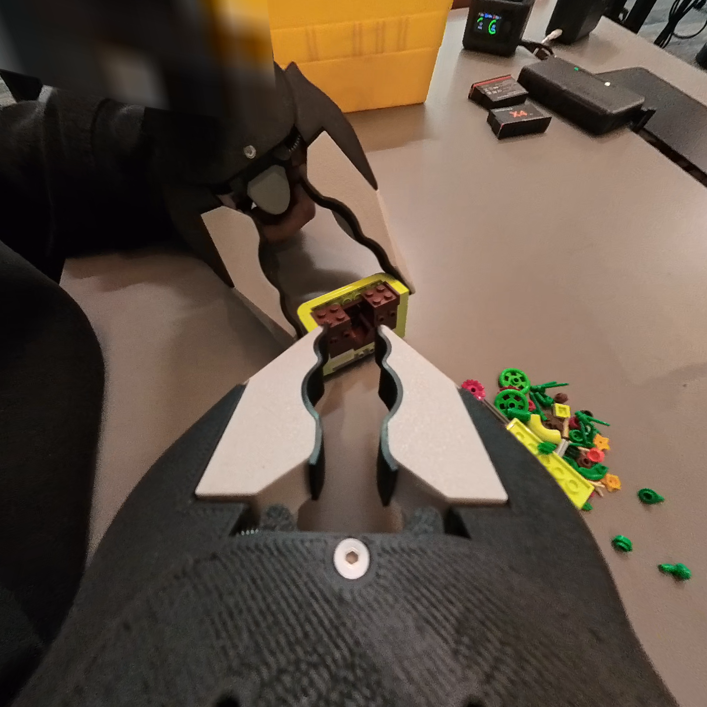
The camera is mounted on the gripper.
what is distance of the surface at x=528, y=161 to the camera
The surface at x=528, y=161 sits about 30.6cm away.
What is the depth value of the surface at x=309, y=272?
Roughly 24.2cm.
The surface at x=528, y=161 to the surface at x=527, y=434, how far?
About 29.1cm, straight-line.
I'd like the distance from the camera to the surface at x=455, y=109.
I'd estimate 35.3cm.
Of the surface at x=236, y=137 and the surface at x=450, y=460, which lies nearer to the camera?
The surface at x=450, y=460.
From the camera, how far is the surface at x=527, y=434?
The surface at x=527, y=434 sits about 16.8cm away.
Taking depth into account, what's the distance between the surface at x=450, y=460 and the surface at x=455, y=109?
roughly 43.5cm
